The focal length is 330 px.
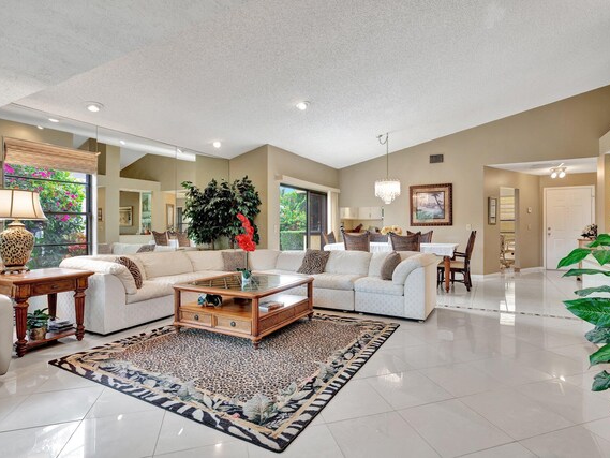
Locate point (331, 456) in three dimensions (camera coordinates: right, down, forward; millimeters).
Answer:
(139, 1164, 1693)

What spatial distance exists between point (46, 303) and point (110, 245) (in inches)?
39.1

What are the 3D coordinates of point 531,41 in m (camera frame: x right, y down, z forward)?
(2.80, -2.32, 3.99)

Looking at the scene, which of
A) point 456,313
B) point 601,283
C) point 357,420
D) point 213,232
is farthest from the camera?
point 213,232

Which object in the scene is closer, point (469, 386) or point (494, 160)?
point (469, 386)

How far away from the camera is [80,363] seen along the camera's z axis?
2.88 m

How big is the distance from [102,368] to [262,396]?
1448 millimetres

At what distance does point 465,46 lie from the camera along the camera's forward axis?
12.6 feet

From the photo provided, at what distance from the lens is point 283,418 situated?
201 centimetres

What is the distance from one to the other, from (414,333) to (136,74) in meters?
4.02

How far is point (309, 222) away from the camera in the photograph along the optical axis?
8017mm

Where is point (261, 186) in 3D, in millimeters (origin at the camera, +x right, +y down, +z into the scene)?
(-807, -795, 6161)

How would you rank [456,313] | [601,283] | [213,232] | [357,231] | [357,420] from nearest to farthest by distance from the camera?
[357,420]
[601,283]
[456,313]
[213,232]
[357,231]

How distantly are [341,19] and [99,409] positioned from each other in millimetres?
3644

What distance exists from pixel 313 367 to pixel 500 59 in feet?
14.7

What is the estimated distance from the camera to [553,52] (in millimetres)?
4372

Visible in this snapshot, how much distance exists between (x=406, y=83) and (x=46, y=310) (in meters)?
5.36

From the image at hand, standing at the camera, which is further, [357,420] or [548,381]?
[548,381]

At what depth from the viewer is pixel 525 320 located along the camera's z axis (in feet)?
13.3

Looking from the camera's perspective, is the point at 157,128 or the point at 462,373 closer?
the point at 462,373

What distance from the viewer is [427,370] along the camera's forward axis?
8.75ft

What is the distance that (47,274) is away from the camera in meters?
3.34

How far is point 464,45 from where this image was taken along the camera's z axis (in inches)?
151
